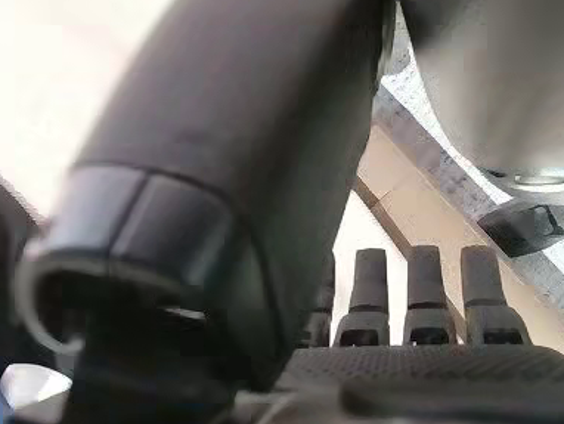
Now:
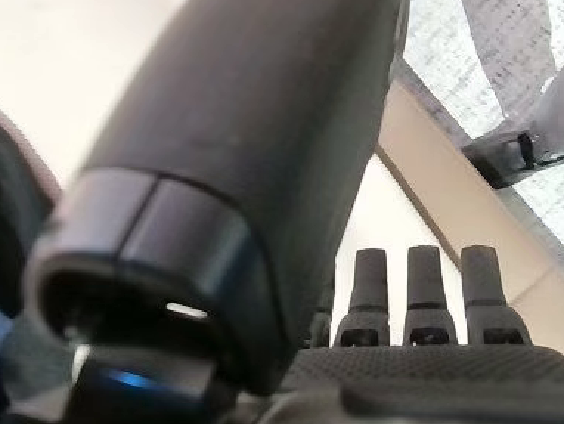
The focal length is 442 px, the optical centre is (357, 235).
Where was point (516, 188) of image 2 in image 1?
[545, 253]
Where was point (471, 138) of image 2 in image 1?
[497, 204]
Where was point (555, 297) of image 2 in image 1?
out of view
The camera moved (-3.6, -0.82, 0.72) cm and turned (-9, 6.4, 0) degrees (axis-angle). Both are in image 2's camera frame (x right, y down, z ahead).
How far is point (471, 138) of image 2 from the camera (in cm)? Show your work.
In image 1: (497, 204)
Lens distortion: small
Without the rotation = (497, 204) rotated by (9, -6.4, 0) degrees = (447, 135)
Disparity in x = 447 − 471 = -24 px
Pixels from centre = 447 − 357 = 90 px
Depth = (focal length × move right − pixels from centre × move ahead) ÷ disparity = (442 × (-3.6) − 90 × 0.72) ÷ (-24) = (-1591.2 − 64.8) ÷ (-24) = -1656 ÷ (-24) = 69.0 cm
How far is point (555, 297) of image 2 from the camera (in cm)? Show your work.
In image 1: out of view, so can't triangulate
Estimated depth ≈ 41.1 cm
